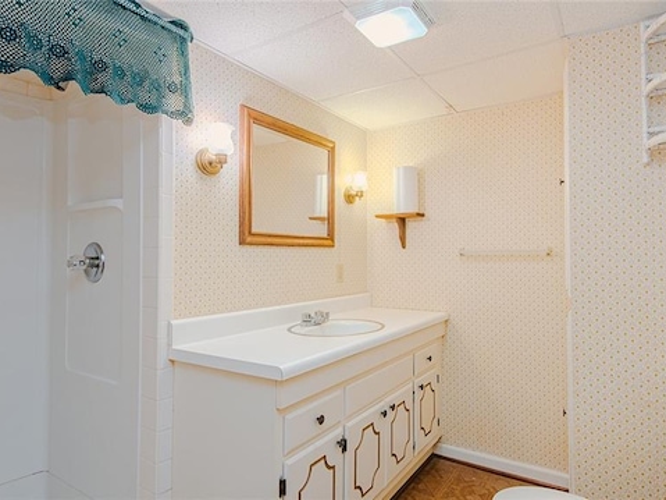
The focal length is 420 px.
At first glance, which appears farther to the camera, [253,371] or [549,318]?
[549,318]

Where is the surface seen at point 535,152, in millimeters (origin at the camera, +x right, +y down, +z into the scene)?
(1158, -553, 2340)

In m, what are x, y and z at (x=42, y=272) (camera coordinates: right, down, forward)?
(-1.46, 0.11, 2.19)

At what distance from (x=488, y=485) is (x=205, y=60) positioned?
2.57 meters

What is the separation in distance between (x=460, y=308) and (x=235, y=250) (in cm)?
142

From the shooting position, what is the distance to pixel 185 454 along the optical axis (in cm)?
166

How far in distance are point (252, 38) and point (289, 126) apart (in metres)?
0.56

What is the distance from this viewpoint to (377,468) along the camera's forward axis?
190 centimetres

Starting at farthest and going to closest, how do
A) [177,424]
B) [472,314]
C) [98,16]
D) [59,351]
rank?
[472,314]
[59,351]
[177,424]
[98,16]

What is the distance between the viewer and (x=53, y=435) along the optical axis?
7.03ft

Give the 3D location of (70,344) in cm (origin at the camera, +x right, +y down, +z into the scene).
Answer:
(-125, 45, 208)

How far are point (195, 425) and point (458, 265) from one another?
5.62 feet

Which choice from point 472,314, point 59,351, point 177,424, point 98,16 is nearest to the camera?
point 98,16

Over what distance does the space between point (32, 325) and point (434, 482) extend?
225 cm

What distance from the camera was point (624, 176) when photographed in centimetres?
161

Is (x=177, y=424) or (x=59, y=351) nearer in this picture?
(x=177, y=424)

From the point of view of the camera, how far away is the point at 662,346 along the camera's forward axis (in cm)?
154

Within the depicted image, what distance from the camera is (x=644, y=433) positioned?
157cm

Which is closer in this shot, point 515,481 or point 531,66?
point 531,66

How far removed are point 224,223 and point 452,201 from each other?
56.5 inches

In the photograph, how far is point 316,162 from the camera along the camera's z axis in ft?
8.16

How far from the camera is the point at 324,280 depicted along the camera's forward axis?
2.54 metres

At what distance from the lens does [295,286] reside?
7.62 ft
